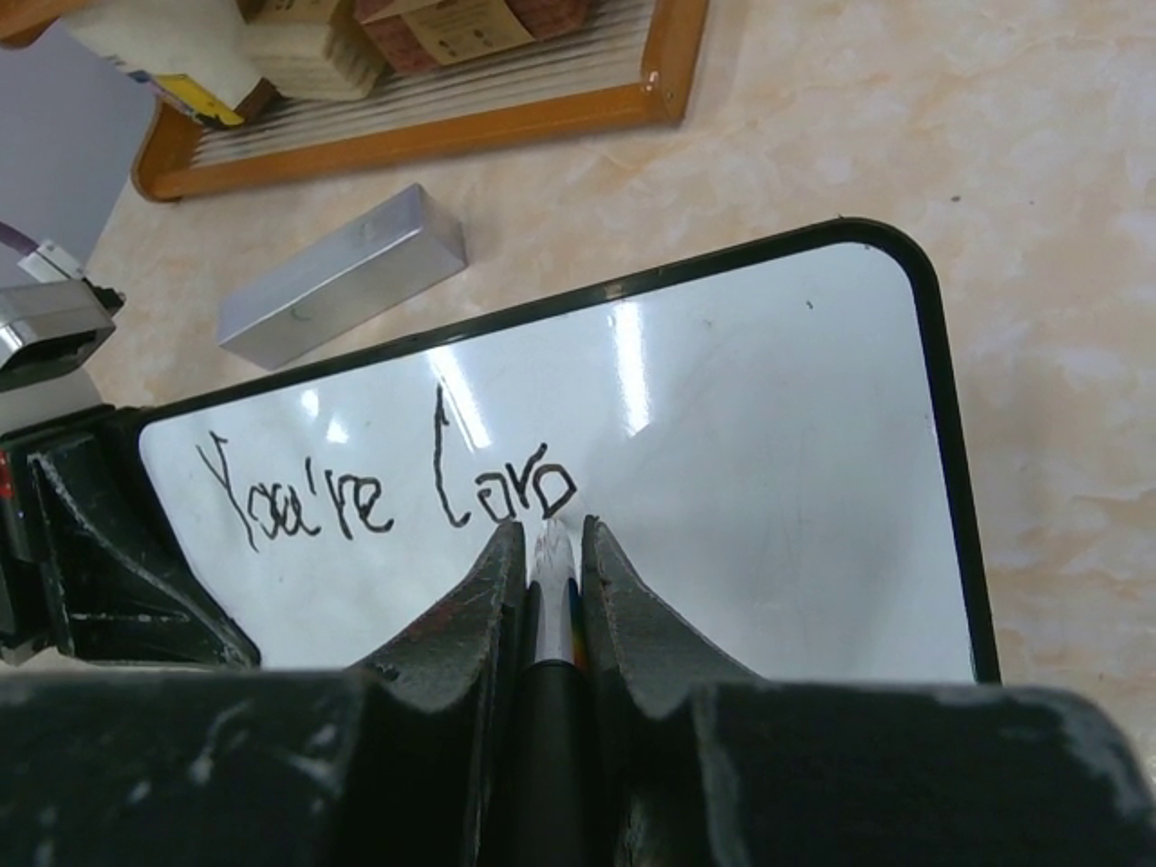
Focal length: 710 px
When the silver metal block at (400, 248) is moved over to the whiteboard at (736, 414), does it end up farther from the camera or closer to it? closer
Is the silver metal block at (400, 248) slimmer than 20 mm? no
Across the image, toward the whiteboard at (736, 414), which way does the silver metal block at (400, 248) need to go? Left or right? right
The direction from the whiteboard at (736, 414) to the silver metal block at (400, 248) in the image: down or up? up
